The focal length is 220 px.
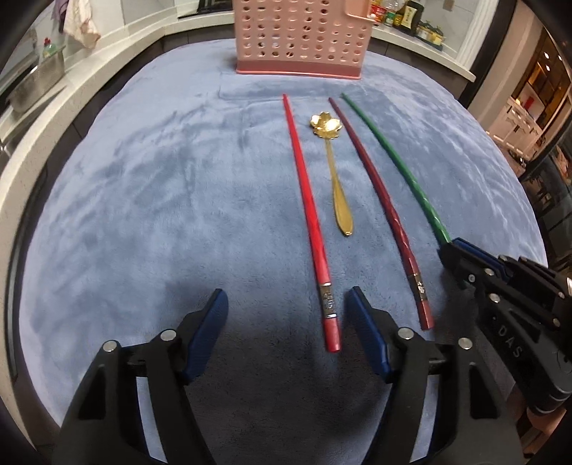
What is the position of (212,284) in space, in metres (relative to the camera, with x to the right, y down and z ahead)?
(-0.043, 0.030, 0.120)

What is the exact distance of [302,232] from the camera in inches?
5.47

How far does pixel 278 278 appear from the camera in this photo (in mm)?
125

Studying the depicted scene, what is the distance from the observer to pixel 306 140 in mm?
177

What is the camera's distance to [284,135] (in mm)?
178

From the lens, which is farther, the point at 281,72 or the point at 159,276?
the point at 281,72

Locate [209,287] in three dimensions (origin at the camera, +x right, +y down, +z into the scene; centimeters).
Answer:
(-4.5, 3.2, 11.9)

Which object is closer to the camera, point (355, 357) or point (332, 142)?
point (355, 357)

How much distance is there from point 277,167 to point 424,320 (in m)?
0.150

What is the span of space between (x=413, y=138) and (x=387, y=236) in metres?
0.133

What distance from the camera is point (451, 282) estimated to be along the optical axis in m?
0.129

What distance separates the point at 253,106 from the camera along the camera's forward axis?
0.197 m

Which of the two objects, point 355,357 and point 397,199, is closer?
point 355,357

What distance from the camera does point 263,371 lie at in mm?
102

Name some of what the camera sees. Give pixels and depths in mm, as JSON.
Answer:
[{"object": "gold flower-bowl spoon", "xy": [330, 150], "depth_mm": 174}, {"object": "blue plush cloth", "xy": [142, 214], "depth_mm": 133}, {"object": "dark red chopstick", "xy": [375, 186], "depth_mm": 160}]

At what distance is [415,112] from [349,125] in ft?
0.404

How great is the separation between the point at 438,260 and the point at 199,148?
210 millimetres

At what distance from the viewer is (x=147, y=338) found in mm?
101
